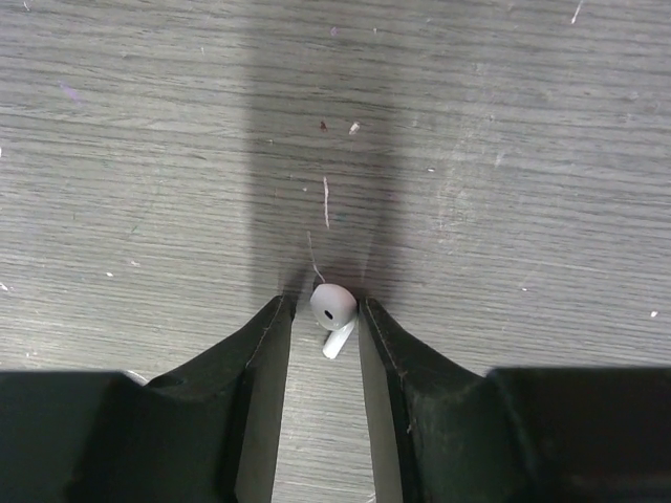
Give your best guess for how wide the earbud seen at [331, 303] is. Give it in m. 0.015m.
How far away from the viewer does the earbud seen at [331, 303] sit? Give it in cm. 14.3cm.
